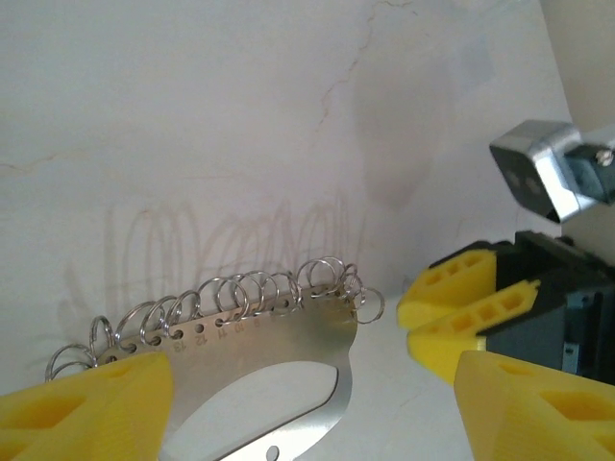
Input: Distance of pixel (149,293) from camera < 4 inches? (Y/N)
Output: N
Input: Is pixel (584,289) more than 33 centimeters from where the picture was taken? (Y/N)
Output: N
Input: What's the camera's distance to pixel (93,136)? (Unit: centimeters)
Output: 16.5 centimeters
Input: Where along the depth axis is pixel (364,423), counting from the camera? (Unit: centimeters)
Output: 22.3 centimeters
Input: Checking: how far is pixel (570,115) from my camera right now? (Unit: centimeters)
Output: 60.8 centimeters
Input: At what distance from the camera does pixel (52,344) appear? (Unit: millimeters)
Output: 141 millimeters
